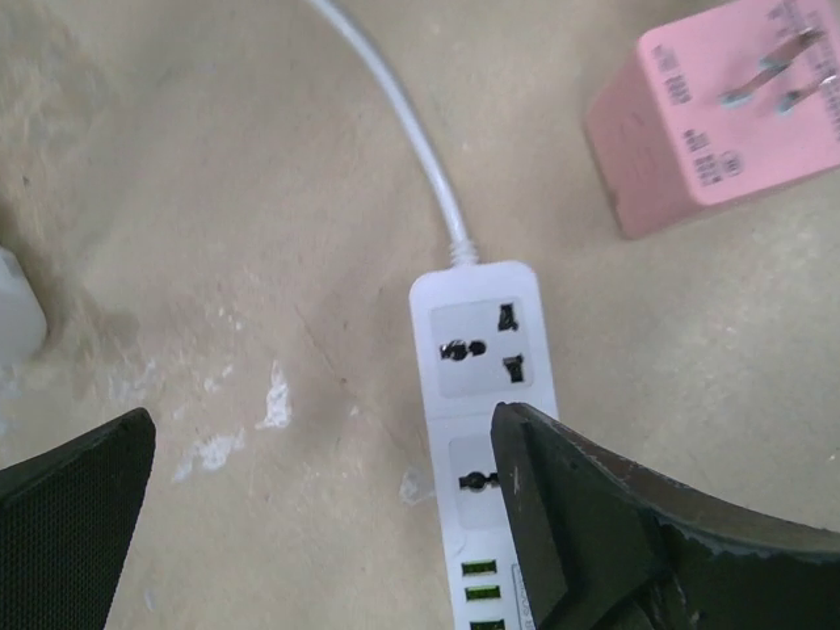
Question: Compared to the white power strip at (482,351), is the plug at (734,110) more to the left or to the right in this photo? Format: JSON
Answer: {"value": "right"}

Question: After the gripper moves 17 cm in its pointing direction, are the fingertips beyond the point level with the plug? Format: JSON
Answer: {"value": true}

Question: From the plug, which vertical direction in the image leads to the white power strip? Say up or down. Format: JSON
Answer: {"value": "down"}

